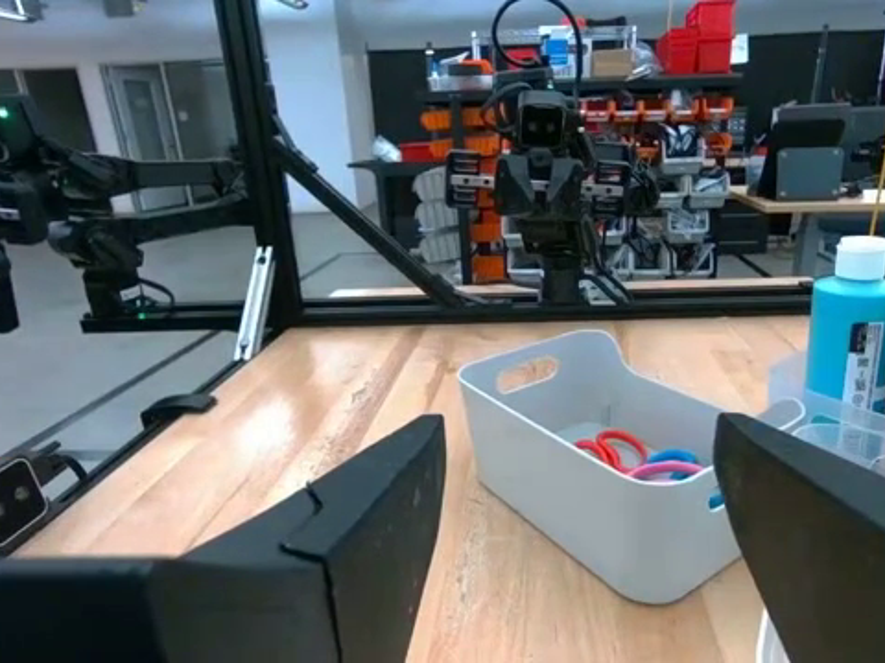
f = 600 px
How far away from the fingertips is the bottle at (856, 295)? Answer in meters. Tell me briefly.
0.303 metres away.
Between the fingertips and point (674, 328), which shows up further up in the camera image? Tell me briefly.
Point (674, 328) is further up in the camera image.
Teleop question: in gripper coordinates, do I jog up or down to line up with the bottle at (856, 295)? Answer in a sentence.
Shift down.
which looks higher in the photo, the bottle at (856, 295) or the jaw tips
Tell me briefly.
In the photo, the bottle at (856, 295) appears higher than the jaw tips.
